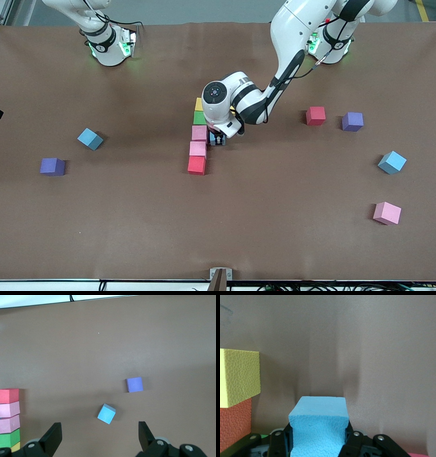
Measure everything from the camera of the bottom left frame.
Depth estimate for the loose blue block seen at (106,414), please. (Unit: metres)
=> 0.566 metres.
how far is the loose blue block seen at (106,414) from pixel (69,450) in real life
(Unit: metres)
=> 0.276 metres.
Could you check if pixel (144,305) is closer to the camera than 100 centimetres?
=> Yes.
